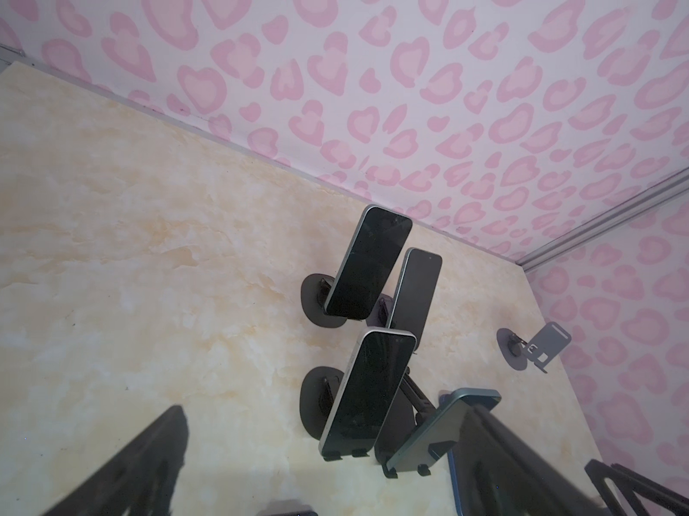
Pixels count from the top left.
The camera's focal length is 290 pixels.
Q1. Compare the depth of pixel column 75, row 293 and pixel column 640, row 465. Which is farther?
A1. Pixel column 640, row 465.

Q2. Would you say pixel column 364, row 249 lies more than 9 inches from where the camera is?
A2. Yes.

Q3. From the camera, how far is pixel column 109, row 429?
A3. Around 9.8 inches.

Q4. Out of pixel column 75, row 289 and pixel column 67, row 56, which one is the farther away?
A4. Pixel column 67, row 56.

